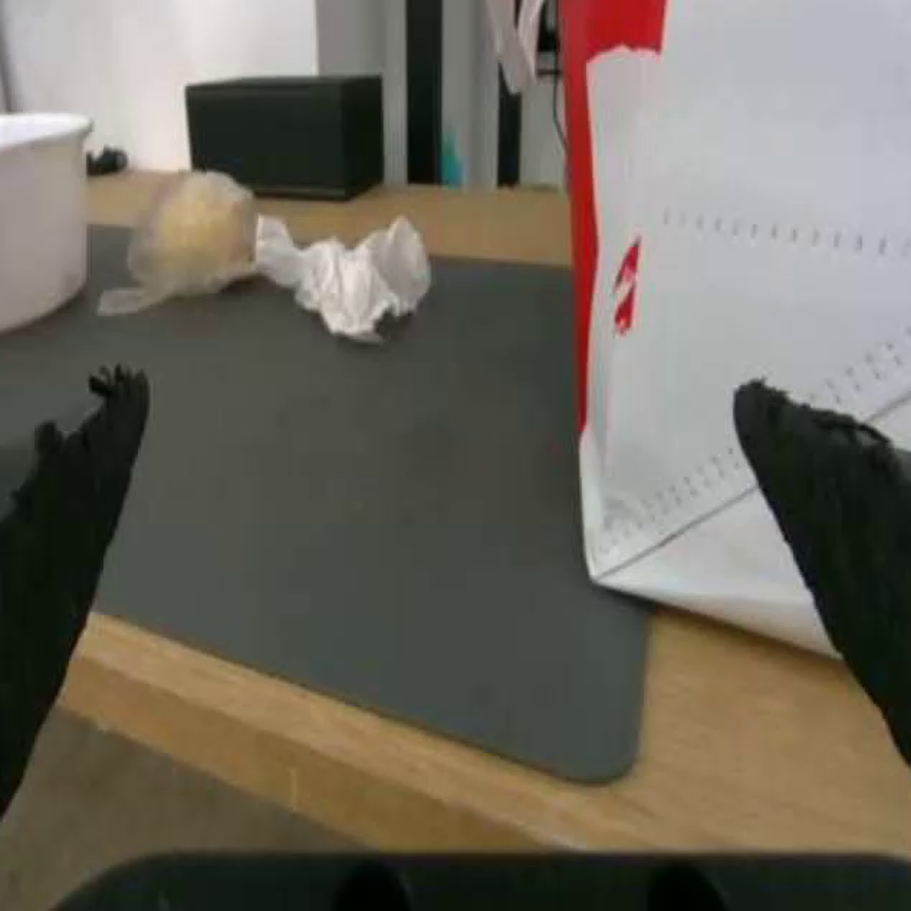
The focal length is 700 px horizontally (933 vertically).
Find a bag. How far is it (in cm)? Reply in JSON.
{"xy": [818, 68], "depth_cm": 18.3}
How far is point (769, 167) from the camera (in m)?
0.193
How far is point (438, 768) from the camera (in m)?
0.193
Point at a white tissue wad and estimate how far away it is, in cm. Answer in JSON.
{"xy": [358, 286], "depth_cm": 44.9}
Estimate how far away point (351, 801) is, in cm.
19.7
